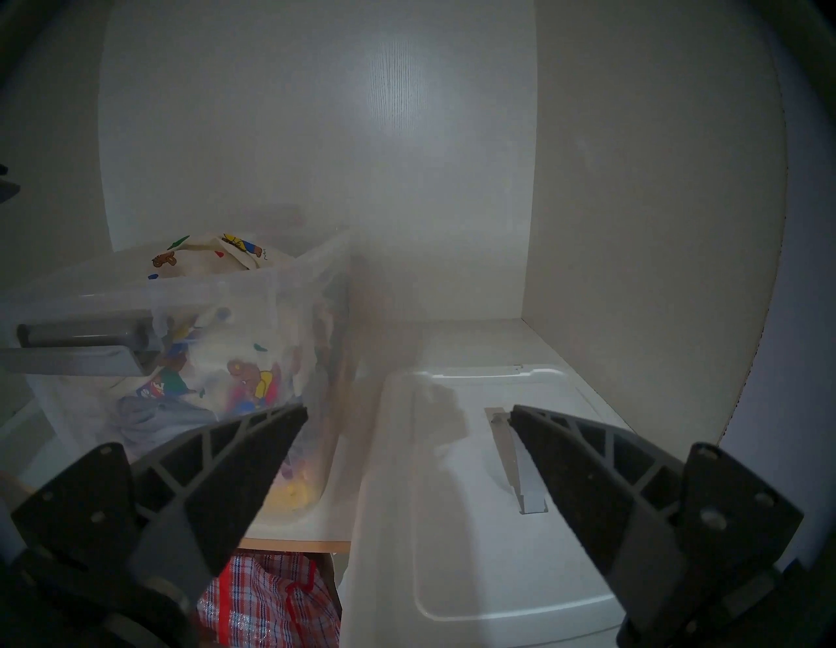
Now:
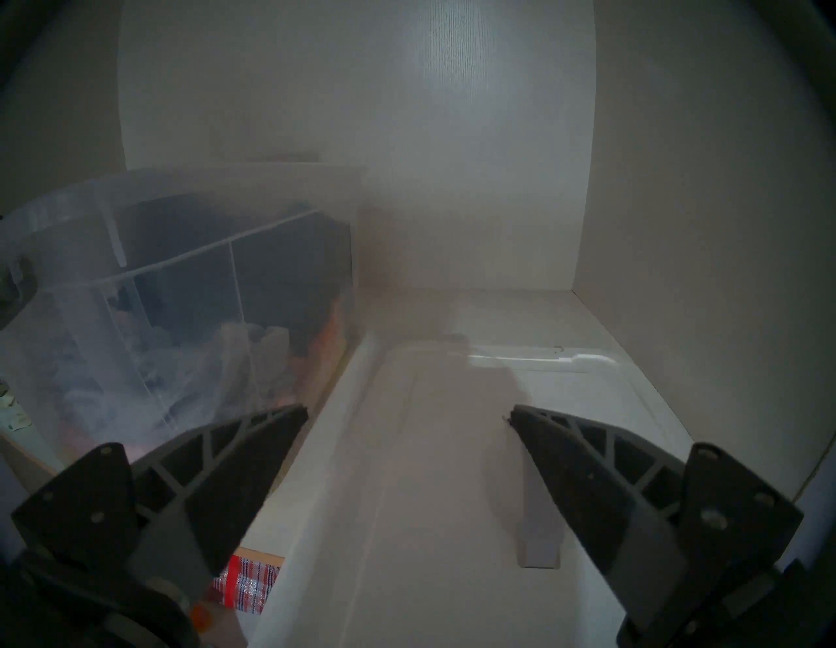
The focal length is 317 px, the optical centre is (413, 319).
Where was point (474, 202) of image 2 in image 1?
[438, 248]
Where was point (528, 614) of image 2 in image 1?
[535, 544]
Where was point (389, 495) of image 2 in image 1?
[418, 482]
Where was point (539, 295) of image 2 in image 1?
[495, 323]
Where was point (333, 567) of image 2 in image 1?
[392, 537]
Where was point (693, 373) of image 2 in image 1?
[621, 375]
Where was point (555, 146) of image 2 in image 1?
[503, 201]
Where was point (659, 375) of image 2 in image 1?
[596, 380]
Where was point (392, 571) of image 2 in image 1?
[435, 531]
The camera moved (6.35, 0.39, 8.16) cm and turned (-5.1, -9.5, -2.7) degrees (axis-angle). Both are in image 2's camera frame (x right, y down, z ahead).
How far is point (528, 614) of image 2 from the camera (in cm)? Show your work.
Same point in image 1: (535, 544)
Lens distortion: too large to triangulate
Estimated depth ≈ 14.1 cm
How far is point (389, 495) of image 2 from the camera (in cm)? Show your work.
Same point in image 1: (418, 482)
Lens distortion: small
Corrected for the turn = (418, 482) rotated by (5.1, 9.5, 2.7) degrees = (463, 451)
Disparity in x = 463 − 389 = 74 px
Pixels from centre = 463 − 413 = 50 px
Depth = (focal length × move right − pixels from centre × move ahead) ÷ disparity = (317 × 6.35 − 50 × 8.16) ÷ 74 = (2012.95 − 408) ÷ 74 = 1604.95 ÷ 74 = 21.7 cm
